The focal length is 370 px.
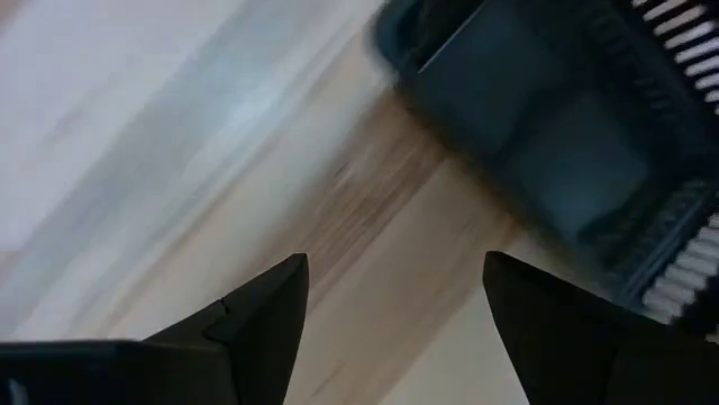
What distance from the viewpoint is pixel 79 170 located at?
118mm

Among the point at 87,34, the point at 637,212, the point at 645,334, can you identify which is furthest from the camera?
the point at 637,212

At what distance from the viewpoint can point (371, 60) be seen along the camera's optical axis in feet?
0.425

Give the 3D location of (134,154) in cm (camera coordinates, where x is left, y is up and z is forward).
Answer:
(7.6, 1.7, 12.0)

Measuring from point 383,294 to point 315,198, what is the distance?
0.045 m

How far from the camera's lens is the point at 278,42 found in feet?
0.407

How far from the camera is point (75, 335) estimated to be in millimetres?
122

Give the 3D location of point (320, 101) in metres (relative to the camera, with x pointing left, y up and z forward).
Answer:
(0.015, 0.037, 0.128)

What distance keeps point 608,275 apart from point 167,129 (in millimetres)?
173

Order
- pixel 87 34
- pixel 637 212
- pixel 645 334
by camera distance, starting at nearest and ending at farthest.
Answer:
pixel 645 334 < pixel 87 34 < pixel 637 212

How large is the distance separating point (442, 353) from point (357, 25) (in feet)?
0.421

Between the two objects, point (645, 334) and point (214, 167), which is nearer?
point (645, 334)

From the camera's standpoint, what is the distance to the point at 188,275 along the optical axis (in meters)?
0.126

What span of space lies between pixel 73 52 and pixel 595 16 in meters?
0.179

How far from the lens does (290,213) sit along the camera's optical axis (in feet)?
0.426

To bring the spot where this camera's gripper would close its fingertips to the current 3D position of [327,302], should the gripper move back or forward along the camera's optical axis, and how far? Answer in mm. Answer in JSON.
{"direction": "forward", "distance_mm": 26}

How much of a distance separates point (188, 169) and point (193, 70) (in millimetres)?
33

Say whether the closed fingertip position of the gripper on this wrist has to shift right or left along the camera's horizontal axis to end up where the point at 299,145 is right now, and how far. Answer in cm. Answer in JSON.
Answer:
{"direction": "left", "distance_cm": 3.2}

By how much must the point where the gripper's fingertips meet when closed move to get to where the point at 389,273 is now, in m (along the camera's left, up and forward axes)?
(0.000, -0.007, 0.029)

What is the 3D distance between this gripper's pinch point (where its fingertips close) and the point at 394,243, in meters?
0.029

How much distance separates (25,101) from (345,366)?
14.0 centimetres

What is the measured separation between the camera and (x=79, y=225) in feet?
0.392

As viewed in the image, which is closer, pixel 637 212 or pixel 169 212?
pixel 169 212

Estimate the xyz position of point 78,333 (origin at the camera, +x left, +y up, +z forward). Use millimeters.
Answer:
(97, -43, 123)

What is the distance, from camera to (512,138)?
13.6cm

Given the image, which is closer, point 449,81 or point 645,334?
point 645,334

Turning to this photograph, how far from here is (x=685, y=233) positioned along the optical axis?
0.466 feet
